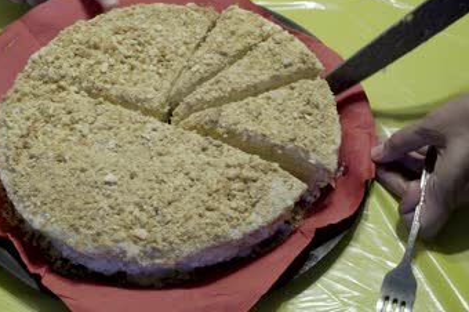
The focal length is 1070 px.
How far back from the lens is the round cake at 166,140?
79.5 cm
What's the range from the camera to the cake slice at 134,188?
76.1 cm
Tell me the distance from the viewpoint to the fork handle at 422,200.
79.1 cm
